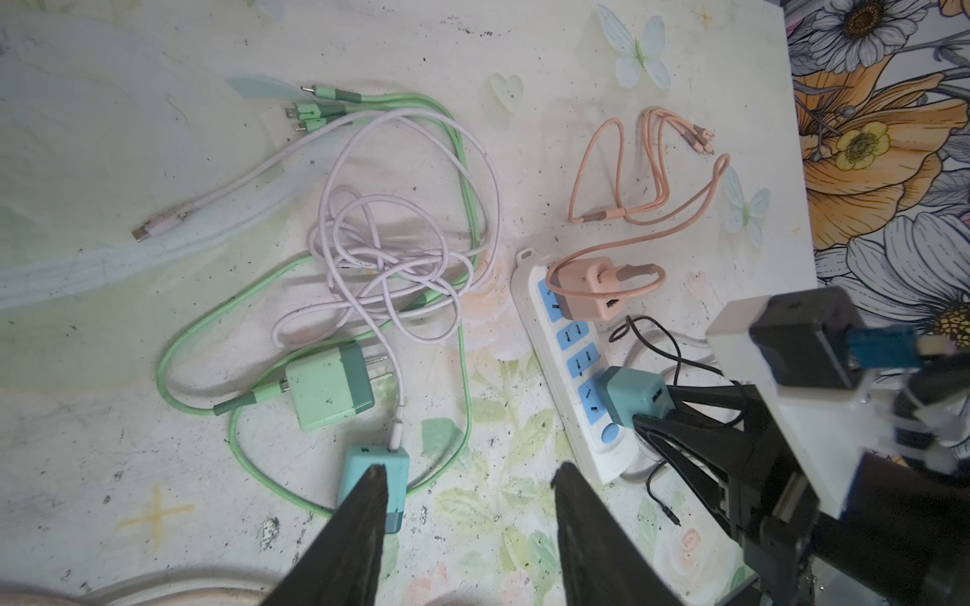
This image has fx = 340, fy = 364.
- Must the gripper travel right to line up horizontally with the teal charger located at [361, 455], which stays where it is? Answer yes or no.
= No
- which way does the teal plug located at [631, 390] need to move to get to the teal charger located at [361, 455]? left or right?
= left
